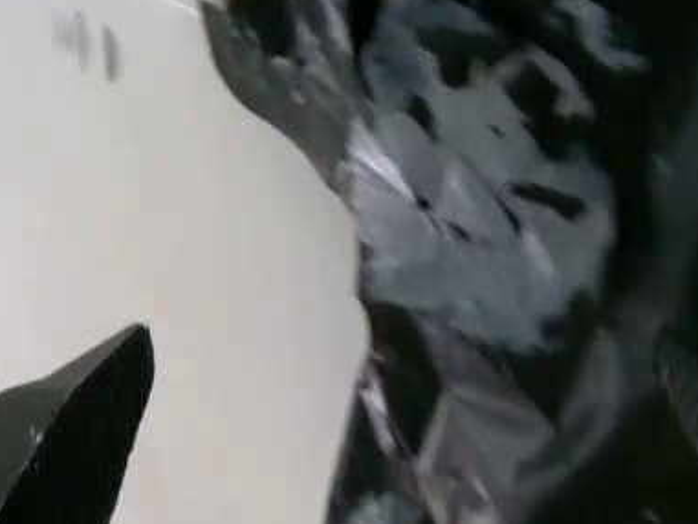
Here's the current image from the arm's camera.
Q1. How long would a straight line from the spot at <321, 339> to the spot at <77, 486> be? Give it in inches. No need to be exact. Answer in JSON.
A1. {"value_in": 6}

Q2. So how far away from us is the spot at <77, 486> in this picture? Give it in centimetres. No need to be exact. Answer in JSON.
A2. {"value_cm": 9}

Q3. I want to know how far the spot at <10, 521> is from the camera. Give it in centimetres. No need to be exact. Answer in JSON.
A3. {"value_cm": 7}

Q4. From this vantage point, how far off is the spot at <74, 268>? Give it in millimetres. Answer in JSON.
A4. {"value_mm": 282}

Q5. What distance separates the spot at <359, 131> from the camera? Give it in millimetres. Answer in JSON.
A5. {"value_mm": 140}

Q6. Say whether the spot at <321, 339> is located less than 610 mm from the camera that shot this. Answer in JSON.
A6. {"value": true}

